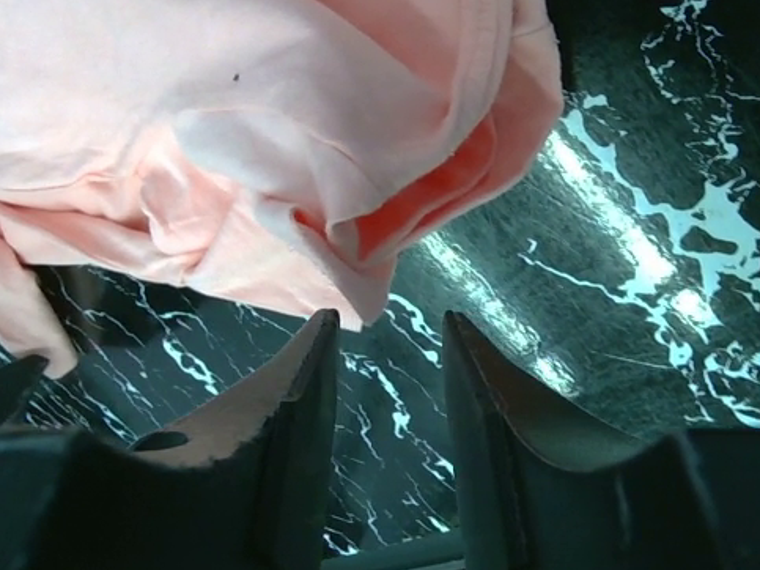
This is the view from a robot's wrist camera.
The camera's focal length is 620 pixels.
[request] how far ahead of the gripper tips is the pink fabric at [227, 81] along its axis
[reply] around 4.2 inches
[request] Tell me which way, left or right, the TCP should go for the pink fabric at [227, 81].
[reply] left
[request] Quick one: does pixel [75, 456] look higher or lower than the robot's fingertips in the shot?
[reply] lower
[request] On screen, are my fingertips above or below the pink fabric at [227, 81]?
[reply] below
